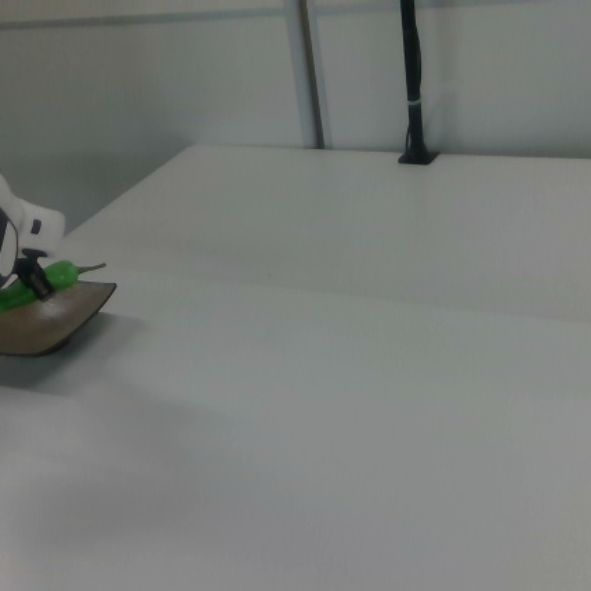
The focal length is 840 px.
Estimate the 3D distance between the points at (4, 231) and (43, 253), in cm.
10.9
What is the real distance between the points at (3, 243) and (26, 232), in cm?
10.7
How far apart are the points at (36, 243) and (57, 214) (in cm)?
5.3
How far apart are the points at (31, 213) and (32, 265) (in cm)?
9.9
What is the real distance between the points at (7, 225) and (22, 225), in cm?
8.9
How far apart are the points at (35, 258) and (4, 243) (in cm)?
17.8
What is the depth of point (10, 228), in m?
1.058
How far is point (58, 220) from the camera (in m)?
1.157
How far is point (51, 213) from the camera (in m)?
1.157
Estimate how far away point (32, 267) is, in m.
1.219
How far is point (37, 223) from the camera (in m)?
1.145
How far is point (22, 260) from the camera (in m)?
1.190
